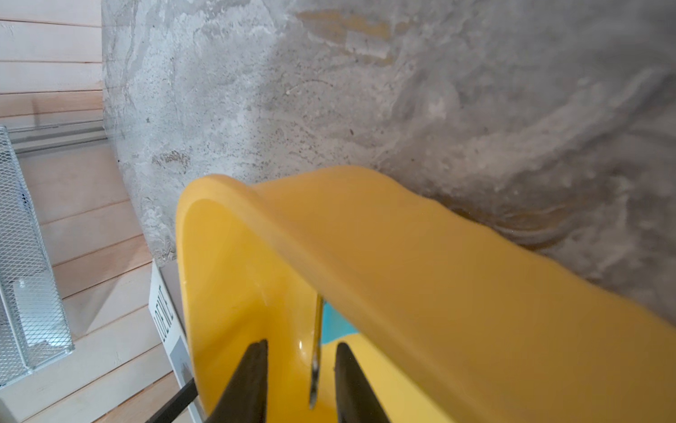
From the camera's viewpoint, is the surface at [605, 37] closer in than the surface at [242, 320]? Yes
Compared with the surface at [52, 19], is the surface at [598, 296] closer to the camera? Yes
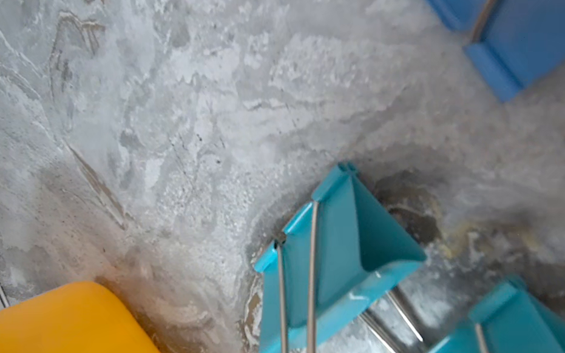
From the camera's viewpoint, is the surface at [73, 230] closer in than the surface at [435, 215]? No
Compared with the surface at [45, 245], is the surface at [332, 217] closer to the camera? Yes
